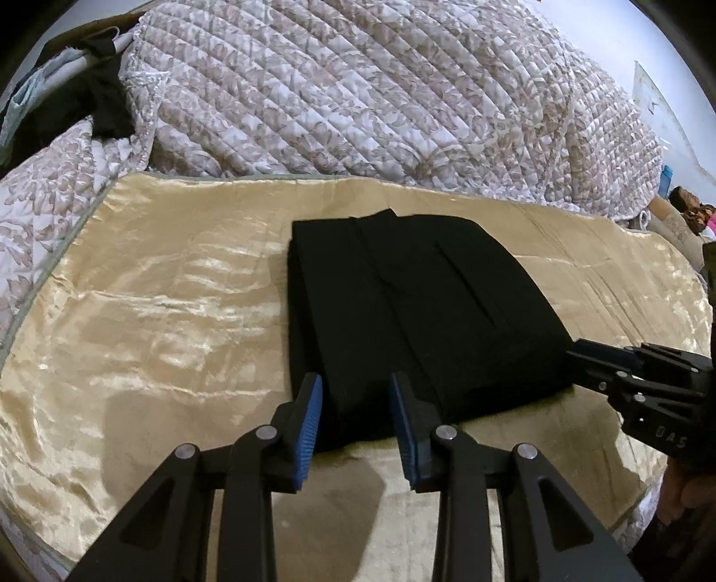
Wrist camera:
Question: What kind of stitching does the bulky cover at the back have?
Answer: It is quilted with a diamond-shaped stitching pattern.

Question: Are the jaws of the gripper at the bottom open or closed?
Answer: The jaws are open, with a gap between them.

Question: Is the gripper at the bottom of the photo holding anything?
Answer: Nothing is clearly held

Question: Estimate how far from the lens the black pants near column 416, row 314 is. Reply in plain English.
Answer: 17 centimeters or so.

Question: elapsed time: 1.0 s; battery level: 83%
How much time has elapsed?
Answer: 1.0 s

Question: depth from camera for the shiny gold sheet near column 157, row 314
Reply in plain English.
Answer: Roughly 18 centimeters from the viewpoint.

